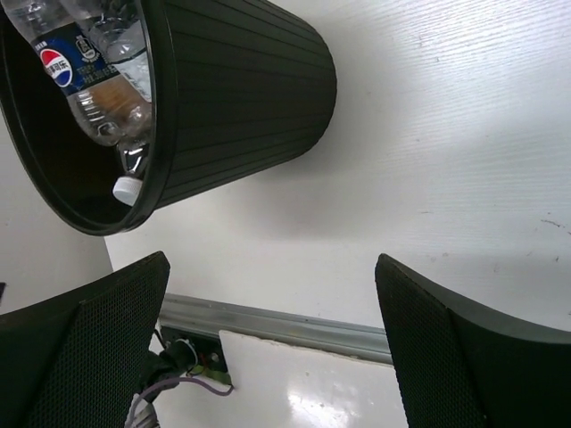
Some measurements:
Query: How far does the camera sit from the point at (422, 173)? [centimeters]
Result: About 38.4 centimeters
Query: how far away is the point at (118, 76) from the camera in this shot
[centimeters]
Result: About 27.5 centimeters
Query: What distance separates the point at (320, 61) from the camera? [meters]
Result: About 0.381 meters
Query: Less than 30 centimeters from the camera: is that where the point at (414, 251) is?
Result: No
